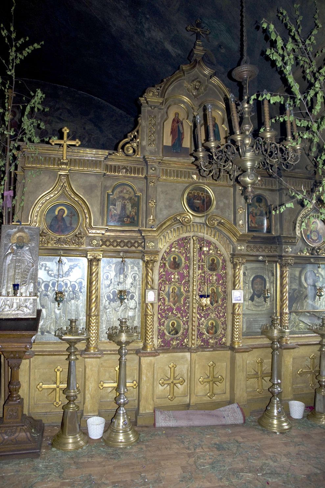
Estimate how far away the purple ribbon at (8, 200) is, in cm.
527.3
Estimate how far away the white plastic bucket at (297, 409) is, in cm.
577.3
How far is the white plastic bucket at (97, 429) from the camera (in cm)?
498.8
